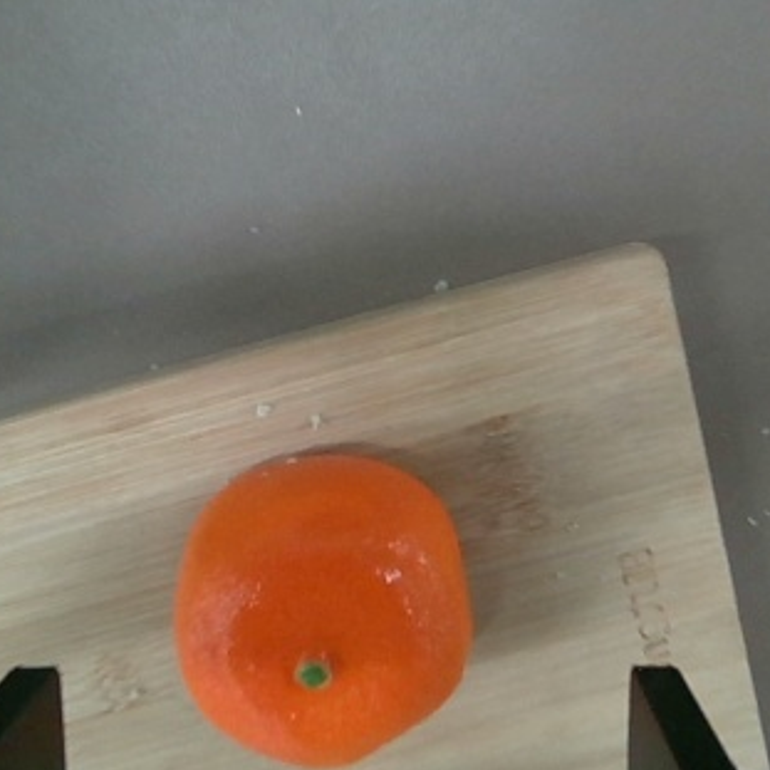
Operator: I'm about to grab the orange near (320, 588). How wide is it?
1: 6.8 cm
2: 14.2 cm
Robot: 1
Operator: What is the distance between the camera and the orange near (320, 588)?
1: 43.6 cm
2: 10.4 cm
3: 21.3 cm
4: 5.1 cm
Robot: 3
